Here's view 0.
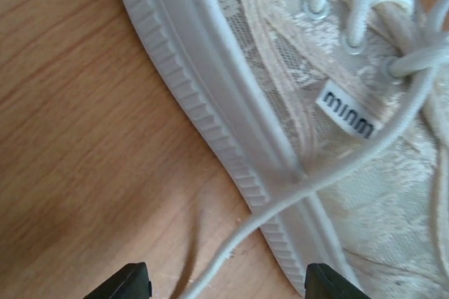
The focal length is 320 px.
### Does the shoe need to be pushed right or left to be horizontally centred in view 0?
left

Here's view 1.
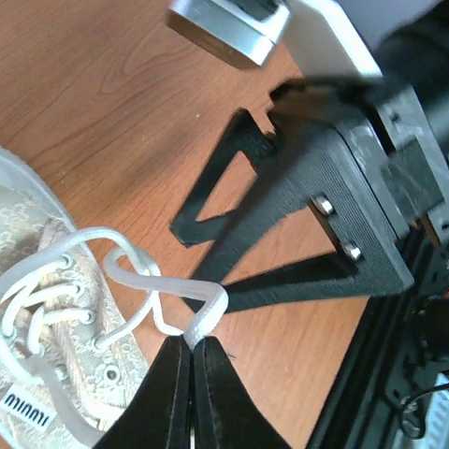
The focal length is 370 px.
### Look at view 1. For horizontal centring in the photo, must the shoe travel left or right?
right

